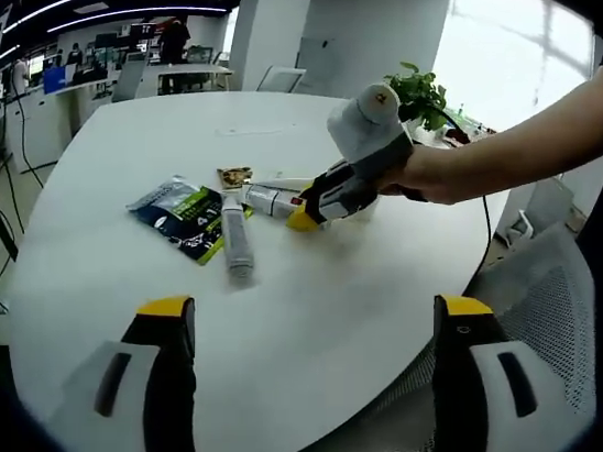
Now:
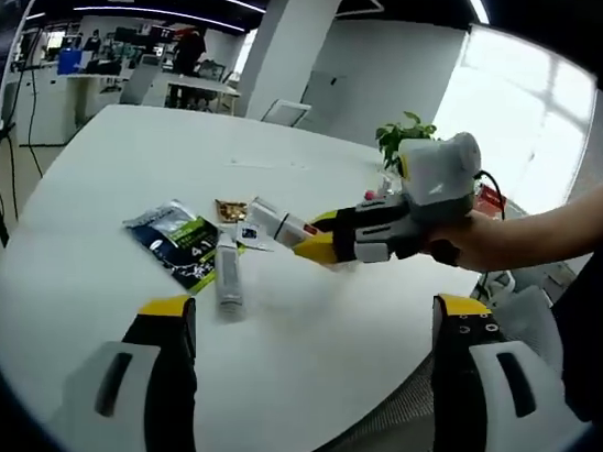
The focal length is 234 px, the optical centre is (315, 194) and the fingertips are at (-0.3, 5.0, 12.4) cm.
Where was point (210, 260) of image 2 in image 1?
[217, 227]
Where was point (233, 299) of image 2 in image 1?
[243, 262]
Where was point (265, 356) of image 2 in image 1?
[281, 320]
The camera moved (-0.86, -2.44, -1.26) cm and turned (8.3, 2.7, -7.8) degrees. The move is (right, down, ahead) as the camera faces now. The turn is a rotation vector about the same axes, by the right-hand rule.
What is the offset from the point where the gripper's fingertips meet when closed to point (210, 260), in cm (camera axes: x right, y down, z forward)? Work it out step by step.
In image 1: (217, 227)
Lens distortion: too large to triangulate
Depth ≈ 28.1 cm
Right of the camera ≈ -14.0 cm
Down from the camera ≈ 8.8 cm
Offset = (right, down, depth) - fingertips = (-14.0, 8.8, 28.1) - (-0.3, 5.0, 12.4) = (-13.7, 3.8, 15.7) cm
Between the fingers? no
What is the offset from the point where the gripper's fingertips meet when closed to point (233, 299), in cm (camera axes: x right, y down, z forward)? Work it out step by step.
In image 1: (243, 262)
Lens distortion: too large to triangulate
Depth ≈ 21.7 cm
Right of the camera ≈ -8.6 cm
Down from the camera ≈ 11.1 cm
Offset = (right, down, depth) - fingertips = (-8.6, 11.1, 21.7) - (-0.3, 5.0, 12.4) = (-8.3, 6.1, 9.3) cm
Between the fingers? no
